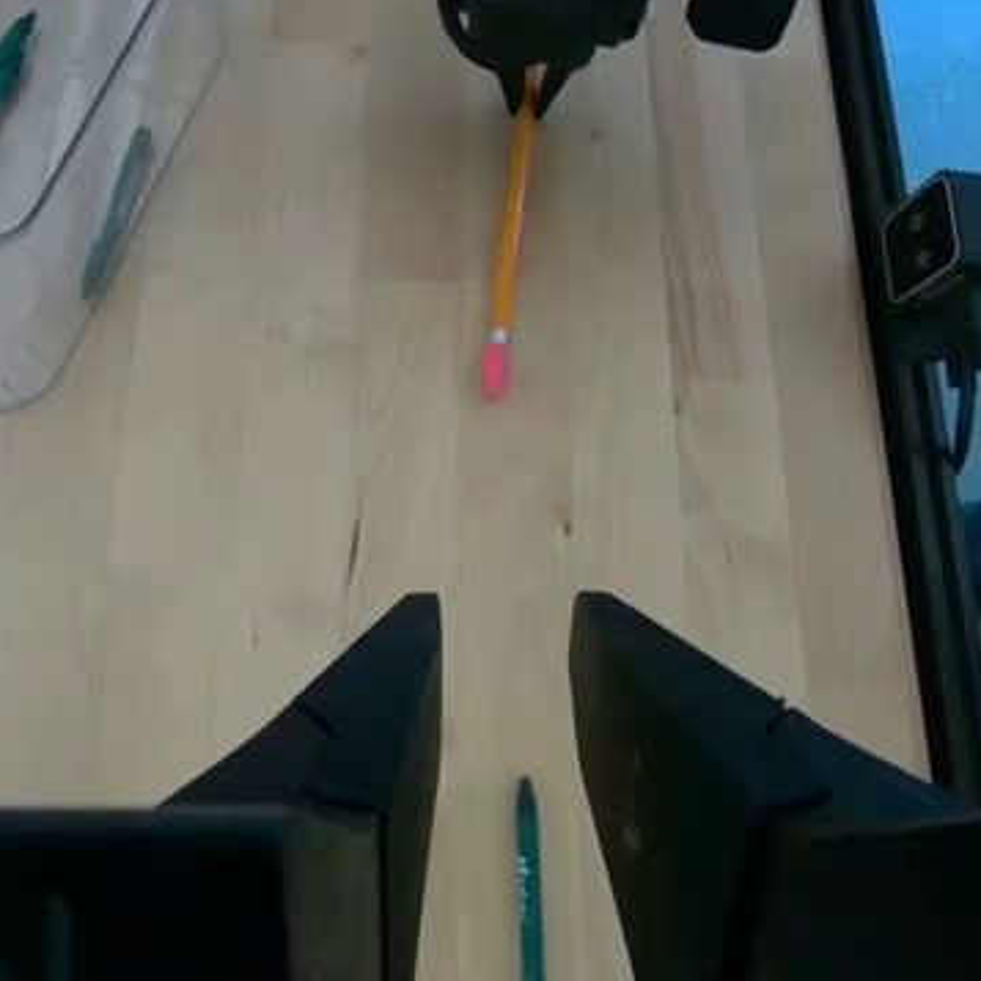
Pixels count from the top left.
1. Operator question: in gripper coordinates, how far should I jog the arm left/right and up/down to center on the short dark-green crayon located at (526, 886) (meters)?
right: 0.028 meters, down: 0.192 meters
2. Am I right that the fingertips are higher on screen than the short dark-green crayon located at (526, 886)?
yes
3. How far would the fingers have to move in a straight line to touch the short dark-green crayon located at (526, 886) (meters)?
0.254 meters
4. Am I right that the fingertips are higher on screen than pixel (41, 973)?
yes
